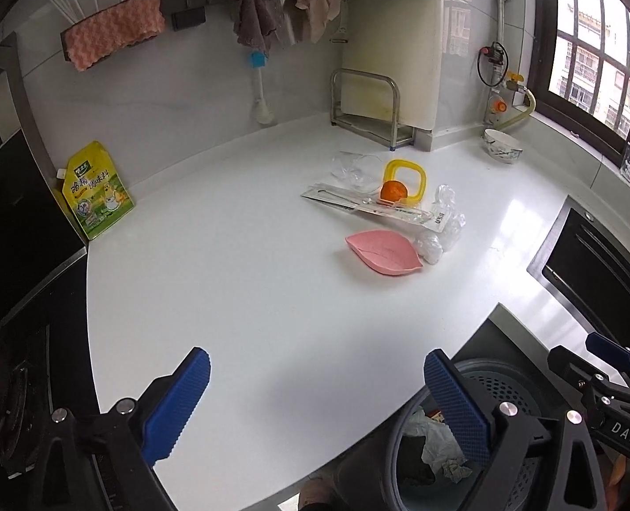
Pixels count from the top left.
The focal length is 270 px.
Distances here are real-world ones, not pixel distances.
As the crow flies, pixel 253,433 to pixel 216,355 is 9 cm.
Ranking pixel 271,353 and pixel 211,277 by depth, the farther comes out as pixel 211,277.
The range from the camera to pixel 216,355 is 26 cm.
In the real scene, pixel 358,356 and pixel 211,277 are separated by 21 cm, point to point.
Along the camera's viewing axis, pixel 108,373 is 24 cm out.
